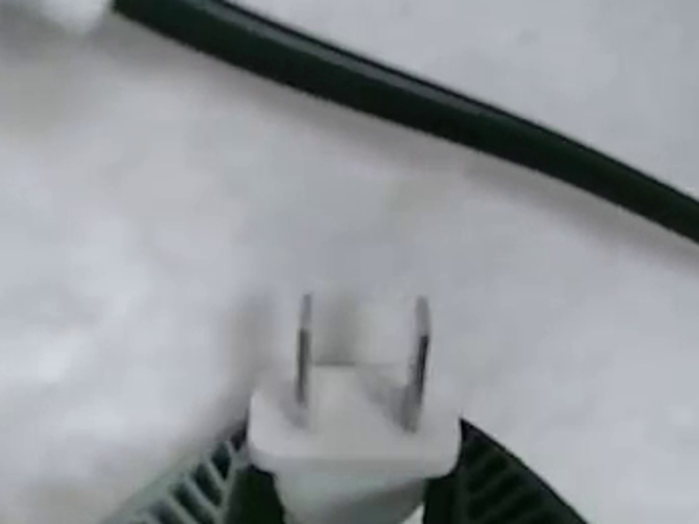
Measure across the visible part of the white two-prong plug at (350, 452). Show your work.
Real size ≈ 2.4 cm
Edges: (250, 452), (458, 452)
Apparent size = 458 − 250 = 208 px
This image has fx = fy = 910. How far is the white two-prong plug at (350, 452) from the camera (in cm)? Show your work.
Distance from the camera = focal length × real size ÷ apparent size = 910 × 2.4 ÷ 208 = 10.5 cm
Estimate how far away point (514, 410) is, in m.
0.13
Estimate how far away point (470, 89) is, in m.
0.10
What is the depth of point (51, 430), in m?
0.11
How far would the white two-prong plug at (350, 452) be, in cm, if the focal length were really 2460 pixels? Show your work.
Distance from the camera = focal length × real size ÷ apparent size = 2460 × 2.4 ÷ 208 = 28.4 cm
